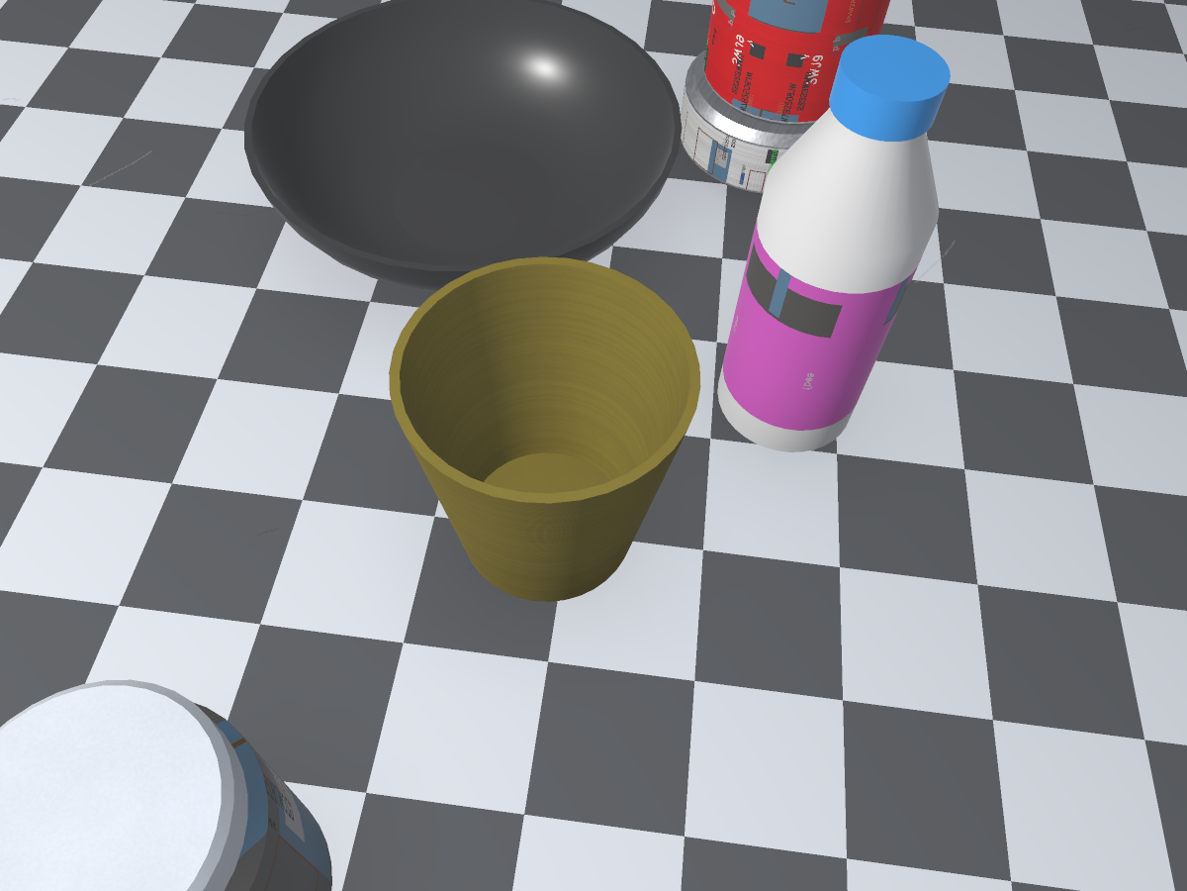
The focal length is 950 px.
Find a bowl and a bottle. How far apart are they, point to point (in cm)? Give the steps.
Bowl: at (462, 137), depth ≈ 46.2 cm
Bottle: at (835, 248), depth ≈ 28.4 cm
Gap in the image plane ≈ 16.3 cm
Depth gap = 46.2 - 28.4 = 17.8 cm
Straight-line distance = sqrt(gap in the image plane^2 + depth gap^2) = sqrt(16.3^2 + 17.8^2) = 24.1 cm
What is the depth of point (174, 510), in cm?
34.8
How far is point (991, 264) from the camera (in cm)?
43.2
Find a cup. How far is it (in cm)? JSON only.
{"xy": [545, 415], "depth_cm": 34.8}
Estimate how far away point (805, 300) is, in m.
0.304
